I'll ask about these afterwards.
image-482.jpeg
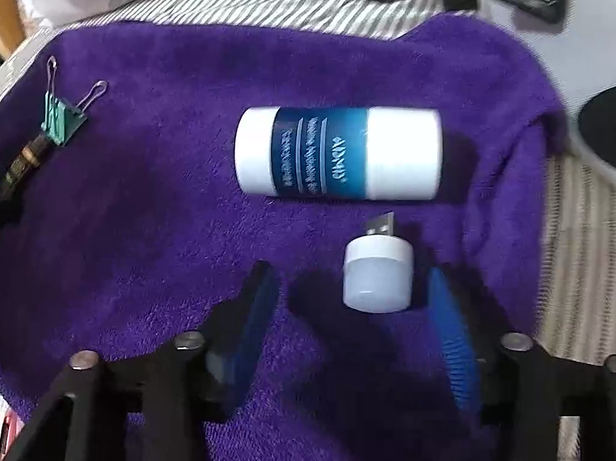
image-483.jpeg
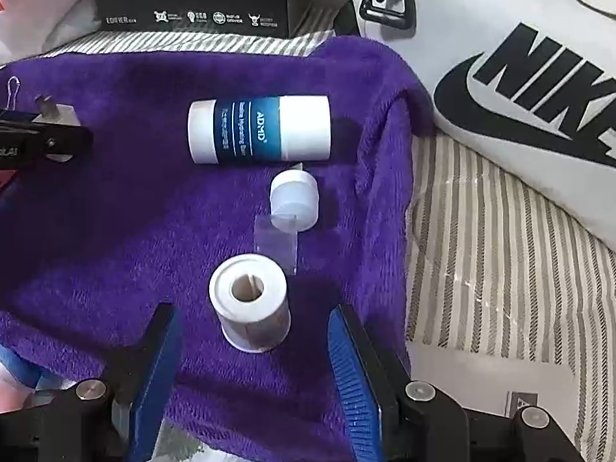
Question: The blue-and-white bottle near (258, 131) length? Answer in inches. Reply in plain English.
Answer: In the real world, the longest dimension of the blue-and-white bottle near (258, 131) is about 3 inches.

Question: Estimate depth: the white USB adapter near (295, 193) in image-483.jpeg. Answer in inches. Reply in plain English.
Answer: The distance between the lens and the white USB adapter near (295, 193) in image-483.jpeg is 7 inches.

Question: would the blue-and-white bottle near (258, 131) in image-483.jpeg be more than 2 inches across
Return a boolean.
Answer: false

